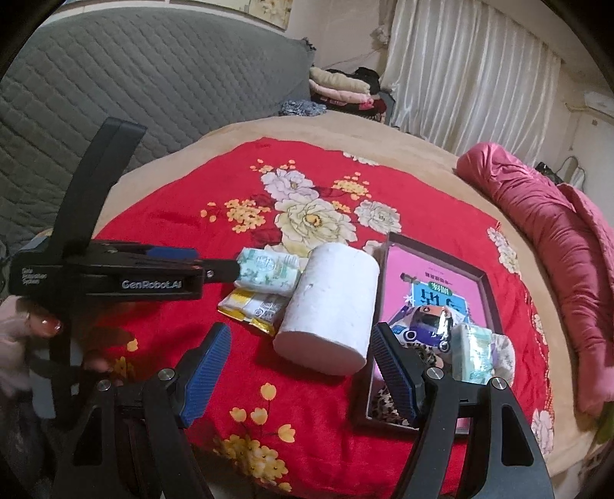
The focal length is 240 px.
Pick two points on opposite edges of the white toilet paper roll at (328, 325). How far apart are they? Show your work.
Real size ≈ 13.9 cm
Edges: (313, 369), (356, 249)
Size in pixels = √((356 − 313)² + (369 − 249)²) = 127 px
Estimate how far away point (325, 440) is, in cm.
18.2
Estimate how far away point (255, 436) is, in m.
0.179
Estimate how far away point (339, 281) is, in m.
0.231
